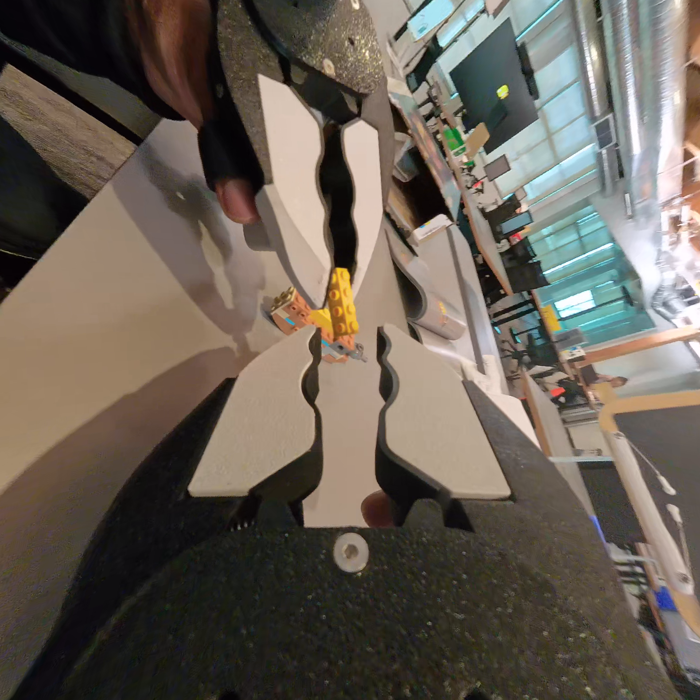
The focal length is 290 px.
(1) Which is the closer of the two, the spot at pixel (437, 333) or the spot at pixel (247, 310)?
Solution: the spot at pixel (247, 310)
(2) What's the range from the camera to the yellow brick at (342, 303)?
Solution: 0.140 m
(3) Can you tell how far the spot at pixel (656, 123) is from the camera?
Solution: 3.850 m
